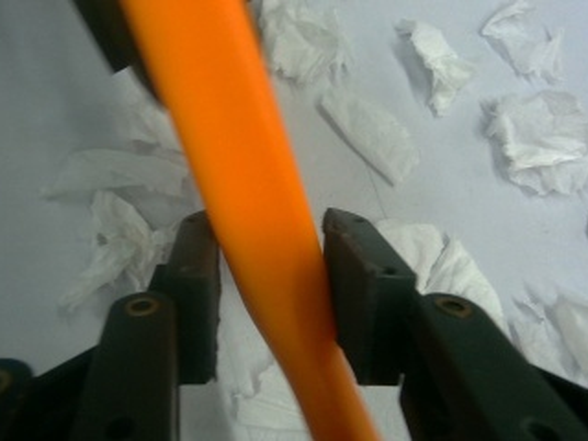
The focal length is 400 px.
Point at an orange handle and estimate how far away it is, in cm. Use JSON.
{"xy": [195, 35], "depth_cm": 7.4}
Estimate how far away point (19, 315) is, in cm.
16.0
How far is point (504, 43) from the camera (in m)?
0.240
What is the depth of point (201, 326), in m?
0.074
